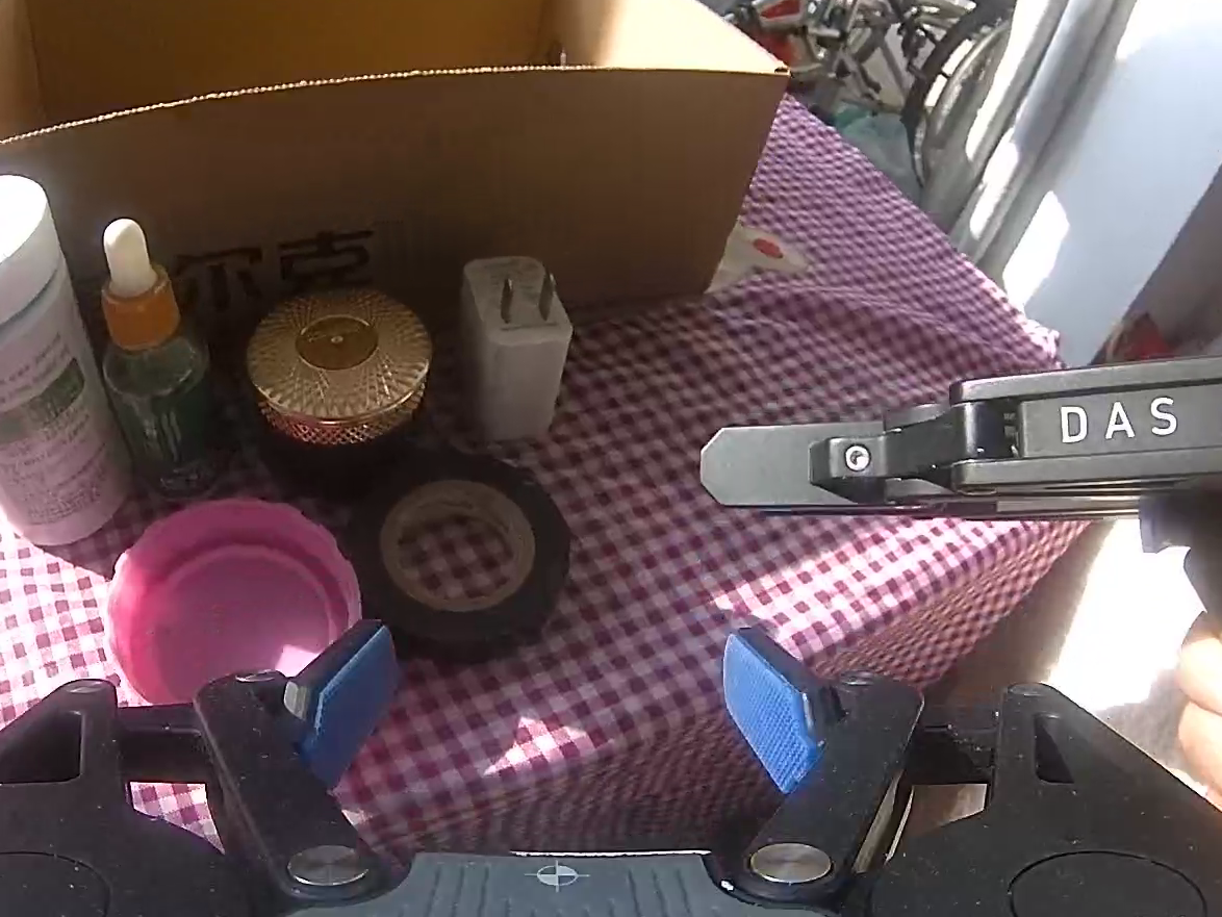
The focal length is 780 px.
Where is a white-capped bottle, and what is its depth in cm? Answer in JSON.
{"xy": [7, 364], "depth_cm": 14.8}
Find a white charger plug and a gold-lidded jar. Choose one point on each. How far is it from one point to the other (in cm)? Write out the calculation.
White charger plug: at (517, 344), depth: about 22.1 cm
Gold-lidded jar: at (340, 375), depth: about 20.8 cm
Difference across the image: about 4.9 cm
Depth difference = 22.1 - 20.8 = 1.3 cm
Straight-line distance = sqrt(difference across the image^2 + depth difference^2) = sqrt(4.9^2 + 1.3^2) = 5.1 cm
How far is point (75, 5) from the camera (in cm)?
27.3
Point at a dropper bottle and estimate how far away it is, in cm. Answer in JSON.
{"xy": [153, 364], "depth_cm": 17.9}
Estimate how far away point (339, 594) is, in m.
0.195
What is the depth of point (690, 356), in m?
0.295
